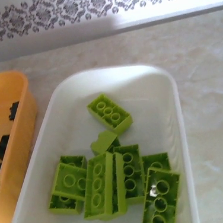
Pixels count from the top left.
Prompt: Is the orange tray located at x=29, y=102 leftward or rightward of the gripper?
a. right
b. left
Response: b.

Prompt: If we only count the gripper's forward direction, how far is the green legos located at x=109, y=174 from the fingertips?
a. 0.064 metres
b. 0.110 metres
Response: b.

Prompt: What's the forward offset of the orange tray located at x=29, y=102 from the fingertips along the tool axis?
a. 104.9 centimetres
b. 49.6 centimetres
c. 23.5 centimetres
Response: c.

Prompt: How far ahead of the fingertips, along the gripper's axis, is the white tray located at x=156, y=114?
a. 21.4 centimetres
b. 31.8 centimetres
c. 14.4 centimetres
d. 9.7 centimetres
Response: a.

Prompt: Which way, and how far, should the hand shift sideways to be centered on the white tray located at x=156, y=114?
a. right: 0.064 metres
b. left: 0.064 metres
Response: a.

